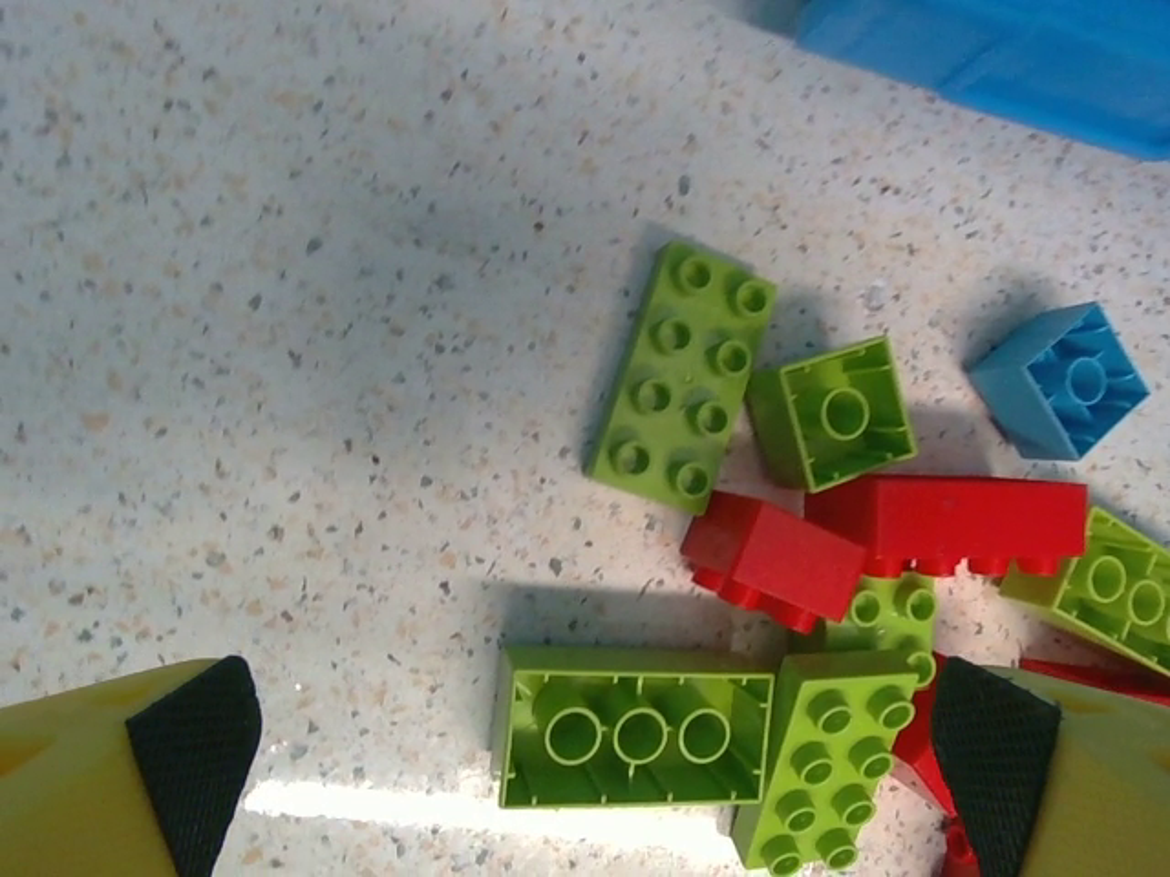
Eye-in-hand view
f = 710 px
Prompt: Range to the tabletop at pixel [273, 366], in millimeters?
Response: 164 millimeters.

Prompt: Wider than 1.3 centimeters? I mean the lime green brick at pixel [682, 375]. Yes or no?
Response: Yes.

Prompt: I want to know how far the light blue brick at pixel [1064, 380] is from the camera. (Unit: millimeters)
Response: 191 millimeters.

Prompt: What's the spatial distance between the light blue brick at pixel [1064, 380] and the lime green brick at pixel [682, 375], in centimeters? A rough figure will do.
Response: 11 centimeters.

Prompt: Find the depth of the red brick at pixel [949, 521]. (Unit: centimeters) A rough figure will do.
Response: 17 centimeters.

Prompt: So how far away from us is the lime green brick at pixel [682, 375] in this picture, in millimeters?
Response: 178 millimeters.

